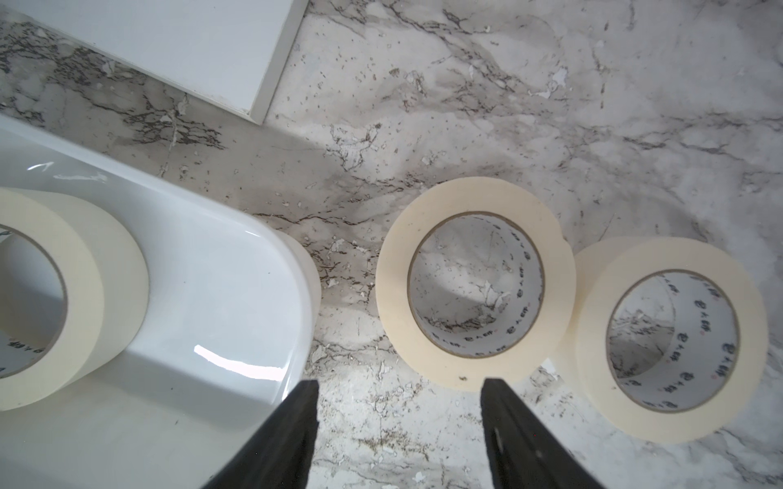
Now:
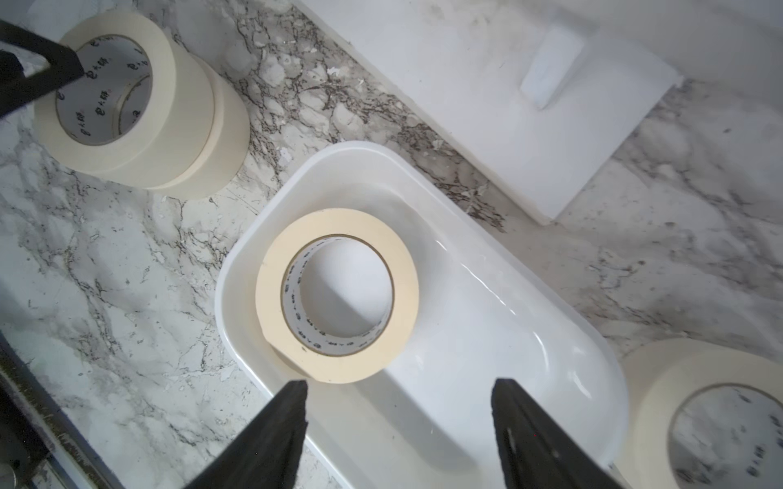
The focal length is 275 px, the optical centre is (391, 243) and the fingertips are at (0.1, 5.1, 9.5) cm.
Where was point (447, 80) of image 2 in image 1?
out of view
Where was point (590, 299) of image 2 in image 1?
[338, 187]
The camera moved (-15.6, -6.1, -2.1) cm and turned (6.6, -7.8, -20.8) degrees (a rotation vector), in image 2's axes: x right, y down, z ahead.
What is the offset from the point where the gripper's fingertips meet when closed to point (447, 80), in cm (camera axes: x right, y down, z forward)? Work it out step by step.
Match in image 1: out of view, so can't triangulate
Depth ≈ 22.8 cm
Right of the camera ≈ 4.7 cm
Down from the camera ≈ -12.6 cm
Offset = (right, down, depth) − fingertips = (4.7, -12.6, 22.8) − (0.1, 5.1, 9.5) = (4.6, -17.7, 13.3) cm
Between the fingers? no
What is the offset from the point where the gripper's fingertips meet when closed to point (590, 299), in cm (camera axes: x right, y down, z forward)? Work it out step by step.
Match in image 1: (338, 187)
Lens distortion: small
Corrected for the turn = (338, 187) rotated by (-6.6, 7.8, 20.8) degrees = (393, 211)
Disparity in x = 393 − 590 = -197 px
Pixels from centre = 393 − 391 = 2 px
Depth = (focal length × move right − pixels from centre × move ahead) / disparity = (275 × (-15.6) − 2 × (-2.1)) / (-197) = (-4290 − (-4.2)) / (-197) = -4285.8 / (-197) = 21.8 cm
Right of the camera ≈ 15.8 cm
Down from the camera ≈ 4.2 cm
Offset = (right, down, depth) − fingertips = (15.8, 4.2, 21.8) − (0.1, 5.1, 9.5) = (15.7, -0.9, 12.3) cm
Between the fingers? no
